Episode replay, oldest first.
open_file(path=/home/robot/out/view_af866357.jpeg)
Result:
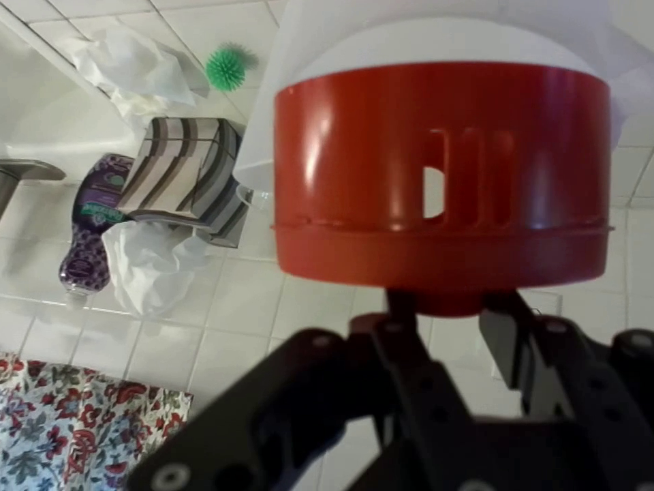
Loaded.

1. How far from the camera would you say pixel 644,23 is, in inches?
around 14.2 inches
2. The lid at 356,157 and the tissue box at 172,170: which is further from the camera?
the tissue box
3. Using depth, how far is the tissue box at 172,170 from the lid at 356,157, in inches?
around 20.6 inches
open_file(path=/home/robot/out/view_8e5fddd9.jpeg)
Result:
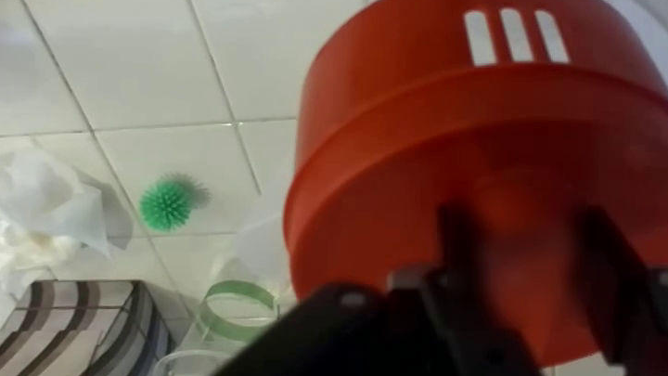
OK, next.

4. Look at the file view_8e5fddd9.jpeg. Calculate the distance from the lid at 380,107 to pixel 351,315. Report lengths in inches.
around 2.1 inches
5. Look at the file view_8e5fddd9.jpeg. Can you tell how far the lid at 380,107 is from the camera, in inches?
around 6.0 inches
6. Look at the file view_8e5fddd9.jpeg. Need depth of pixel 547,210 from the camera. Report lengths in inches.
around 5.7 inches
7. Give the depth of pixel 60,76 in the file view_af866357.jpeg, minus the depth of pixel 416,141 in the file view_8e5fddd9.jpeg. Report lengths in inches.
29.4 inches
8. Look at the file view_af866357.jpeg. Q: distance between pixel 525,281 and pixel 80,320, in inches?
around 34.0 inches
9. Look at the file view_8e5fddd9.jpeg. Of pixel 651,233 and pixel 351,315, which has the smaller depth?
pixel 351,315
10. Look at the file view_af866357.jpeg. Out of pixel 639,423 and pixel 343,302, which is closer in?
pixel 639,423
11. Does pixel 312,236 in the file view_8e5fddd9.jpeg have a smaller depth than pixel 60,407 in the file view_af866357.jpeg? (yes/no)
yes
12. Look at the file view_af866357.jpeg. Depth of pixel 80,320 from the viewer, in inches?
around 33.6 inches
